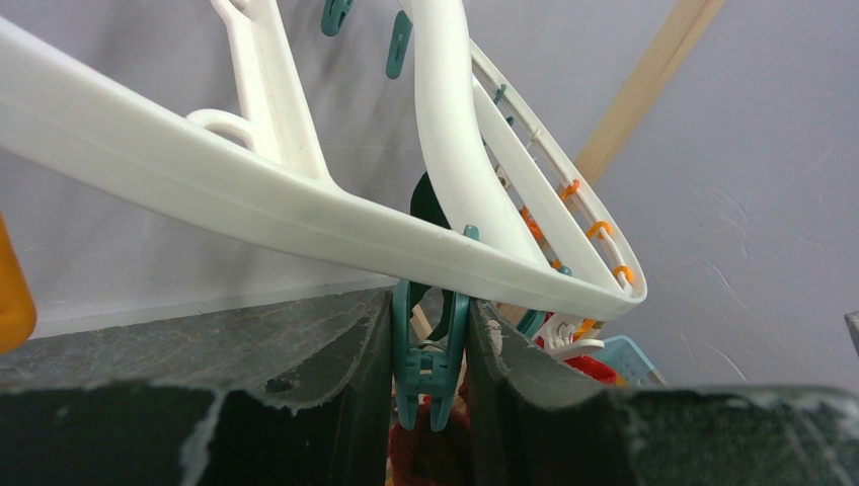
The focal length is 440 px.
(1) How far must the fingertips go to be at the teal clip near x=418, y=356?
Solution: around 2.4 centimetres
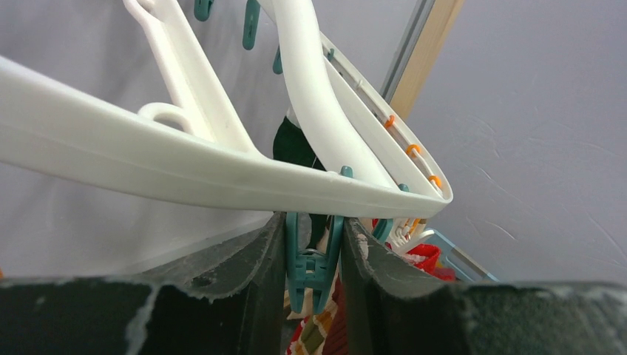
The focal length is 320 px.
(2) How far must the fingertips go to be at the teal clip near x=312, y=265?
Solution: around 2.3 centimetres
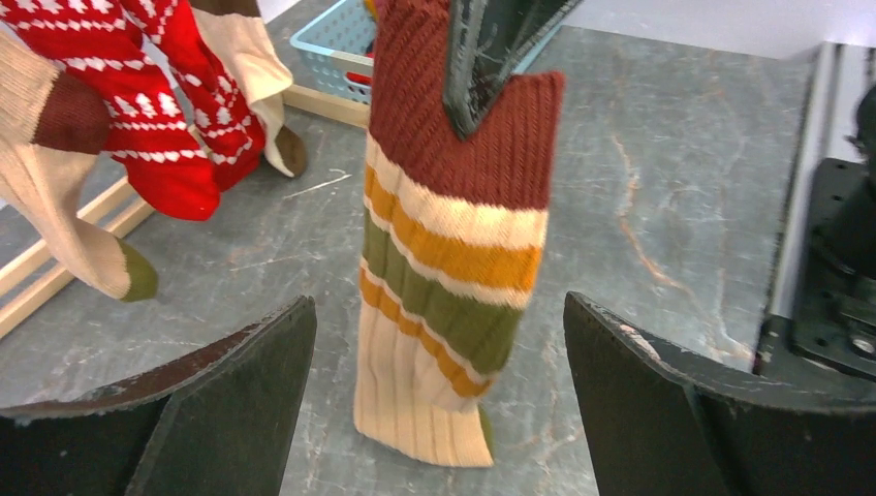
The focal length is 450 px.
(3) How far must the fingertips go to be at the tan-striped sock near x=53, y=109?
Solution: around 24.5 centimetres
